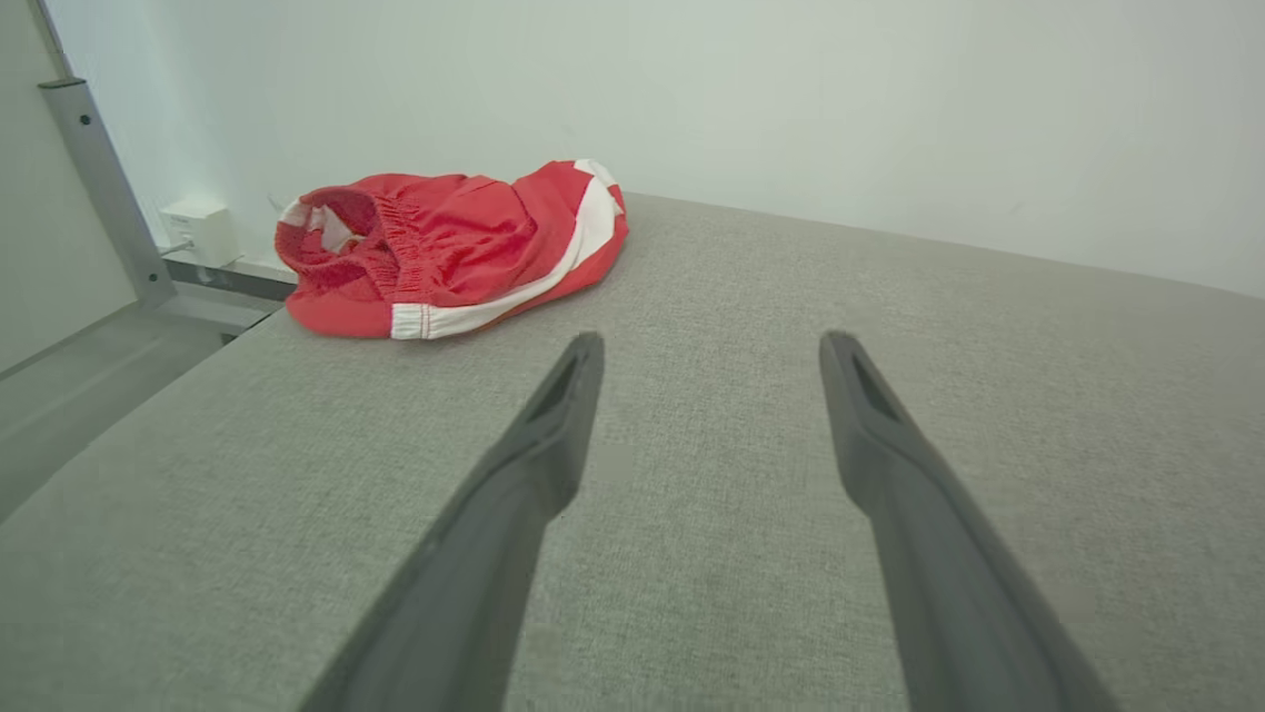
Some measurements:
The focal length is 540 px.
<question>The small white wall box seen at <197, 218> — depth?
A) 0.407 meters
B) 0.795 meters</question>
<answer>B</answer>
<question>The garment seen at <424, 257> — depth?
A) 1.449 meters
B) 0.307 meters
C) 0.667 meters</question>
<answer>B</answer>
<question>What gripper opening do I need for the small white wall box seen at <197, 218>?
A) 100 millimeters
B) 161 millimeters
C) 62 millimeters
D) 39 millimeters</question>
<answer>A</answer>
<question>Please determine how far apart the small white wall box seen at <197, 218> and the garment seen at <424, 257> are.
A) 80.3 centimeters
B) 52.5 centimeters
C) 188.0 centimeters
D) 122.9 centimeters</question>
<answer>A</answer>
